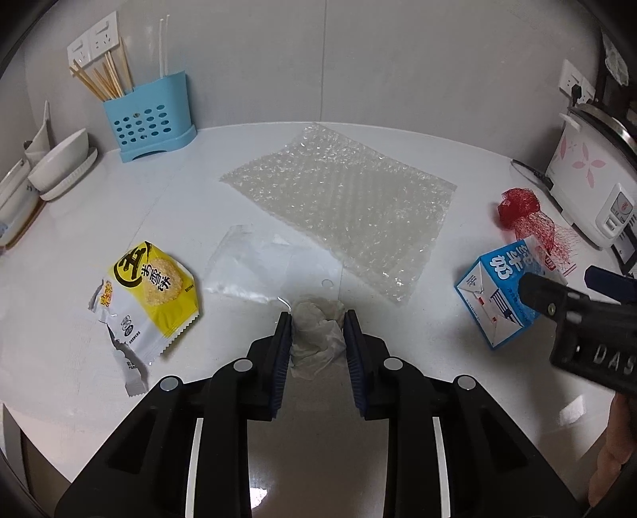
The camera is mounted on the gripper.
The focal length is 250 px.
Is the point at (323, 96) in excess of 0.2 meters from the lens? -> yep
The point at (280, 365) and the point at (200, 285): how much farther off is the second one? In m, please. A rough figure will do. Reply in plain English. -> The camera's distance to the point at (200, 285) is greater than its distance to the point at (280, 365) by 0.09 meters.
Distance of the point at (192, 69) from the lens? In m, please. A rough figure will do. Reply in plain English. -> The camera's distance to the point at (192, 69) comes out to 0.28 meters.
